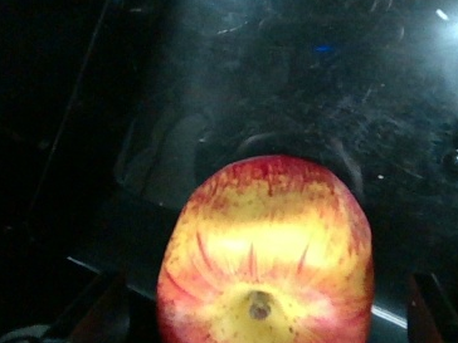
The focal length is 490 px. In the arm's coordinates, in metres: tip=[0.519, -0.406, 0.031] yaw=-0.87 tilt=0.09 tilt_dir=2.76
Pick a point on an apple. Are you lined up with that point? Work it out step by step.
Apple: at (266, 282)
Going straight down, the gripper lands at: (267, 303)
Error right in the picture ≈ 0.005 m
Error up in the picture ≈ 0.023 m
Picture right, in the arm's axes = (cos(yaw), sin(yaw)) = (cos(-0.87), sin(-0.87)) = (0.645, -0.764)
Picture up, in the arm's axes = (-sin(yaw), cos(yaw)) = (0.764, 0.645)
Move = error right × picture right + error up × picture up = 0.005 × (0.645, -0.764) + 0.023 × (0.764, 0.645) = (0.021, 0.011) m
Target = tip + move = (0.519, -0.406) + (0.021, 0.011) = (0.540, -0.395) m
Length of the move = √(0.021² + 0.011²) = 0.024 m
Lined up (within 0.02 m)? 0.024 ≥ 0.02, so no
